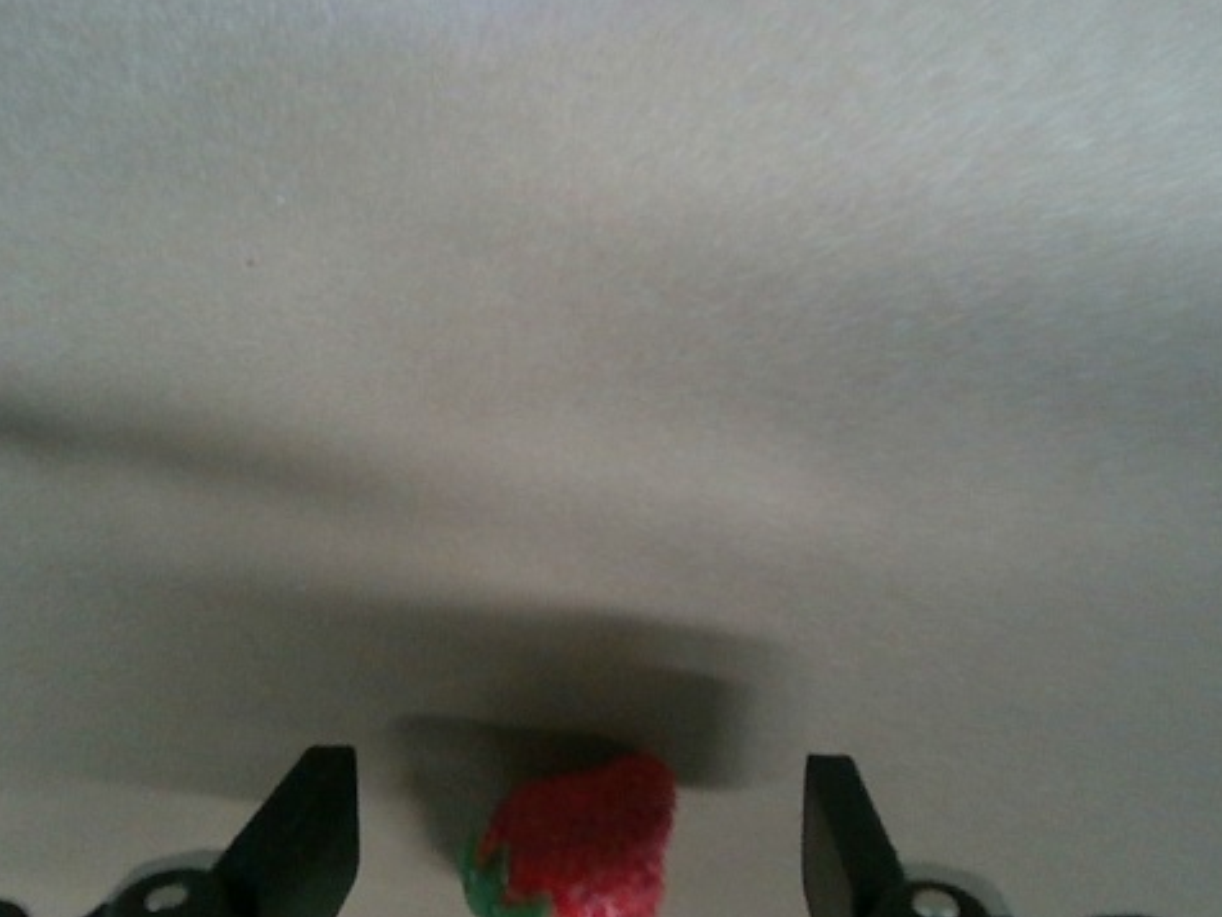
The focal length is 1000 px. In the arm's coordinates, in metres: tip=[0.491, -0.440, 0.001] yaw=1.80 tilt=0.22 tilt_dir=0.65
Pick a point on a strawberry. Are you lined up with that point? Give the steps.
Strawberry: at (563, 877)
Going straight down, the gripper lands at: (579, 829)
Gap right in the image ≈ -0.003 m
Gap up in the image ≈ 0.006 m (measured parallel to the ground, though from here the point appears below the landing spot)
Image right, in the arm's axes = (cos(yaw), sin(yaw)) = (cos(1.80), sin(1.80)) = (-0.227, 0.974)
Image up, in the arm's axes = (-sin(yaw), cos(yaw)) = (-0.974, -0.227)
Move = gap right × image right + gap up × image up = -0.003 × (-0.227, 0.974) + 0.006 × (-0.974, -0.227) = (-0.005, -0.004) m
Target = tip + move = (0.491, -0.440) + (-0.005, -0.004) = (0.486, -0.444) m
Length of the move = √((-0.005)² + (-0.004)²) = 0.006 m
Lined up (within 0.02 m)? 0.006 < 0.02, so yes
